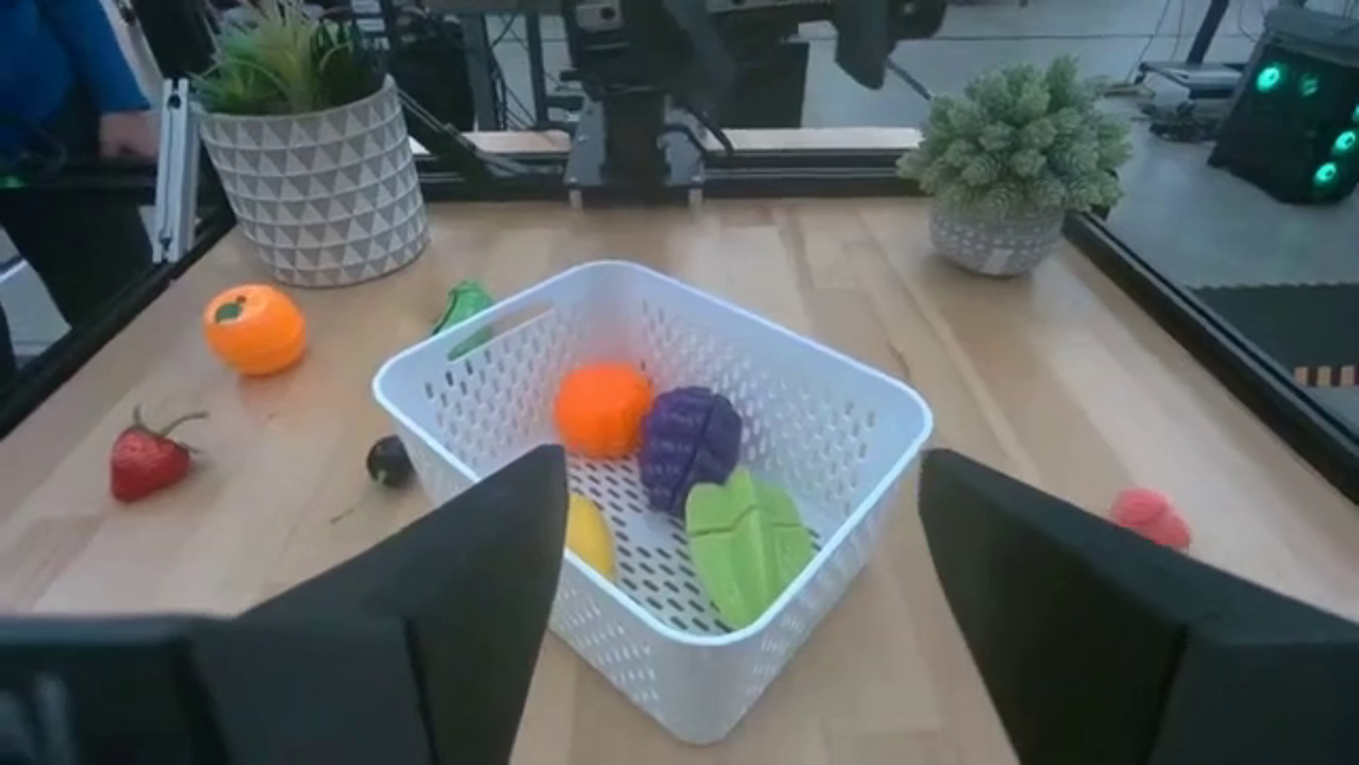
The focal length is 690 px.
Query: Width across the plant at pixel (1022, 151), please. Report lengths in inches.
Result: 3.8 inches or so.
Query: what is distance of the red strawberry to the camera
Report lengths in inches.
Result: About 13.3 inches.
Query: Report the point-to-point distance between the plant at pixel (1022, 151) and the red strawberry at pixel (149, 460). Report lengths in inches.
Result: Approximately 21.2 inches.
